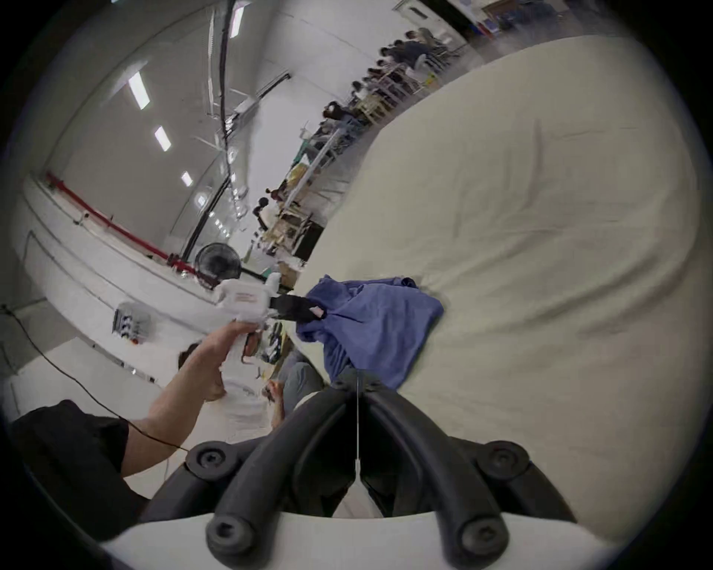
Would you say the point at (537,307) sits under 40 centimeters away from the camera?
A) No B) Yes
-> B)
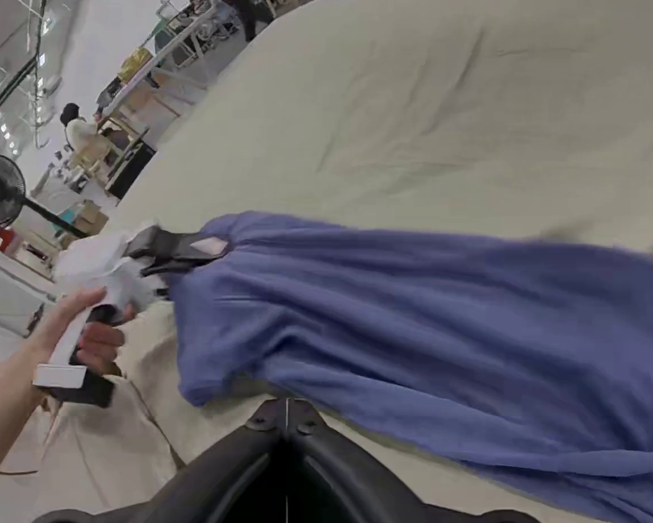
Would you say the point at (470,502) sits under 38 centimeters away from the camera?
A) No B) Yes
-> B)
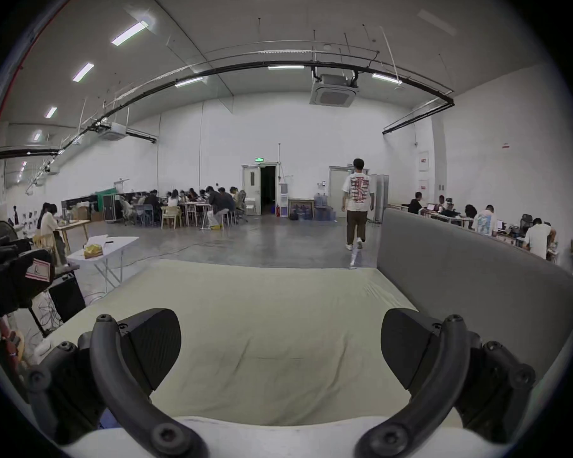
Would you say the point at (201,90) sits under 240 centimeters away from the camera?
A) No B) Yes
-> A)
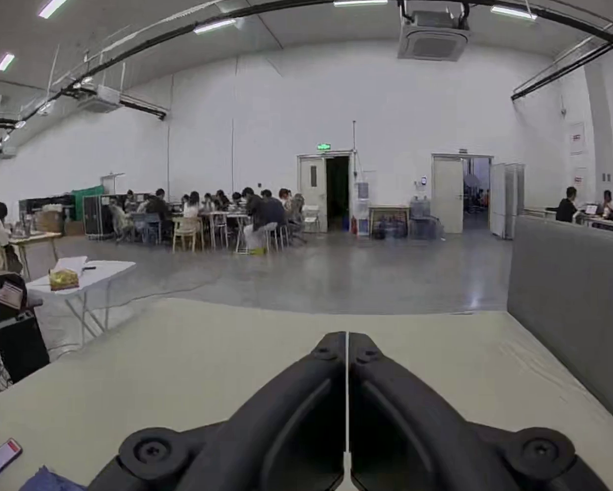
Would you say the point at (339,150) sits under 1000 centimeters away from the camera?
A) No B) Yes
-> B)
